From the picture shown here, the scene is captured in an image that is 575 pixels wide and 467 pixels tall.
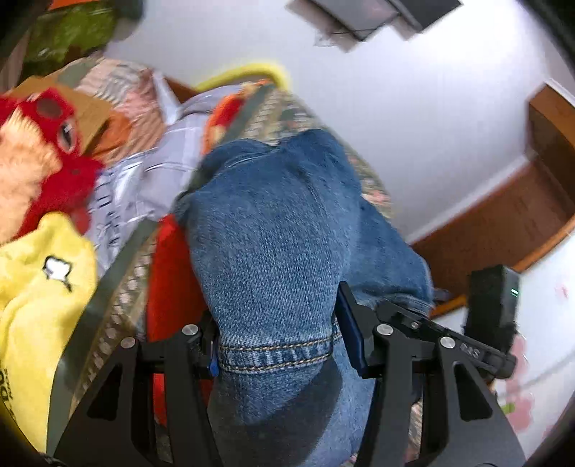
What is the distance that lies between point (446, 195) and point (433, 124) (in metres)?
0.863

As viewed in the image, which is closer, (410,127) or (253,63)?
(253,63)

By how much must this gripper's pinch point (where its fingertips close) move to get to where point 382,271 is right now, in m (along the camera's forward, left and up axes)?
(0.024, -0.071, 0.005)

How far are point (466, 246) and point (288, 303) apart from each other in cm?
227.7

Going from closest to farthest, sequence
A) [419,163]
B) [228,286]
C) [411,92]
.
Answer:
[228,286], [411,92], [419,163]

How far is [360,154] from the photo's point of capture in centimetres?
141.2

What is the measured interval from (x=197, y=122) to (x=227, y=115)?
5.5cm

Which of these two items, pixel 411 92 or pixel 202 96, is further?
pixel 411 92

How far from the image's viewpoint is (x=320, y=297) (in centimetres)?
9.8

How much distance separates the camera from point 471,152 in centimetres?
127.7

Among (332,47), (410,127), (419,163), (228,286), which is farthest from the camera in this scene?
(419,163)

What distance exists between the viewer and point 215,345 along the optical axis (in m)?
0.080

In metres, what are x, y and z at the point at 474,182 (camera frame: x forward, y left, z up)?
(1.544, -1.814, 0.481)

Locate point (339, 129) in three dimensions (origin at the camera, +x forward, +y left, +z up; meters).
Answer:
(1.255, -0.321, 0.643)

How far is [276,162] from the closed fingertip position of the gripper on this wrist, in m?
0.088

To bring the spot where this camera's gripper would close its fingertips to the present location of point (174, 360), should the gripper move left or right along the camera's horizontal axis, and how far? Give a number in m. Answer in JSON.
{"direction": "left", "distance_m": 0.040}

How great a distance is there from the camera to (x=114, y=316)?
0.162 meters

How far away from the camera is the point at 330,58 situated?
0.874m

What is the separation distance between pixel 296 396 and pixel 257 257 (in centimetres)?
6.7

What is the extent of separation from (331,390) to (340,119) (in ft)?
4.535

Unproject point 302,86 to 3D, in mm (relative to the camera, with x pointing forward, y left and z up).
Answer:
(1024, -76, 798)

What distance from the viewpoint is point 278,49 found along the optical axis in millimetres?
837

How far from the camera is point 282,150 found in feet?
0.535

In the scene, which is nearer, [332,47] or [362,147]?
[332,47]

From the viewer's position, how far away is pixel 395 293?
0.159 meters

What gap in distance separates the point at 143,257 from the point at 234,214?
0.183m

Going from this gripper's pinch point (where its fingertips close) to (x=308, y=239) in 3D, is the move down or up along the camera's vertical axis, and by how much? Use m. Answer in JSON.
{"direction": "up", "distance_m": 0.031}
